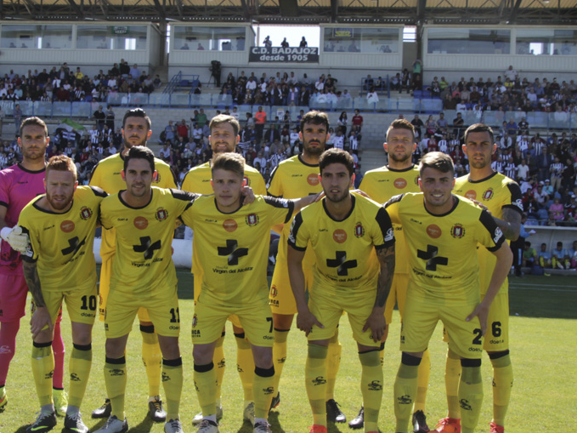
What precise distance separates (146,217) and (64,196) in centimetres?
69

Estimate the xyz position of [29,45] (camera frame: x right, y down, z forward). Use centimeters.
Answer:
(-1517, -999, 3522)

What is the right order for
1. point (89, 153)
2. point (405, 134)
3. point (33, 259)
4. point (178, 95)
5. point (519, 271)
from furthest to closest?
point (178, 95)
point (89, 153)
point (519, 271)
point (405, 134)
point (33, 259)

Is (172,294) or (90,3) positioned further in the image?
(90,3)

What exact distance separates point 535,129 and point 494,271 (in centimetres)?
2403

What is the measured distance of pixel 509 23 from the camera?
3651 centimetres

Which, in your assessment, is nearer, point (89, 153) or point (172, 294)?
point (172, 294)

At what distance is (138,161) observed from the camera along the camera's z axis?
489 cm

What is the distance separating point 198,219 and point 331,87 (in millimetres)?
27763

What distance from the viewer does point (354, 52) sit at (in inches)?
1350

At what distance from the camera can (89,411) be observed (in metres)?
5.45

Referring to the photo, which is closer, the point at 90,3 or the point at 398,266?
the point at 398,266

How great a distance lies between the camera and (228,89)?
1263 inches

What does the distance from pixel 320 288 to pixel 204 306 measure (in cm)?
98

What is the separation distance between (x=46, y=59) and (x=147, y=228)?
34072 millimetres

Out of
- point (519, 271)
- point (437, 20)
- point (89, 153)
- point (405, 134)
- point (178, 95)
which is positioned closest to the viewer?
point (405, 134)

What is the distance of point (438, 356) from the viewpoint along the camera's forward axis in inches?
319

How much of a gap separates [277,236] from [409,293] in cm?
1097

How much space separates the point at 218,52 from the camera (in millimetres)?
34706

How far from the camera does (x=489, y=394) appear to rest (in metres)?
6.31

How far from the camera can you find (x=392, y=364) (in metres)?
7.47

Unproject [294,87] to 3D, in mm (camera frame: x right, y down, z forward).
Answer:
(275, -6502, 31031)

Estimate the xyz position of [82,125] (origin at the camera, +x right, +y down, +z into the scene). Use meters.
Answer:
(-9.78, -4.30, 28.56)
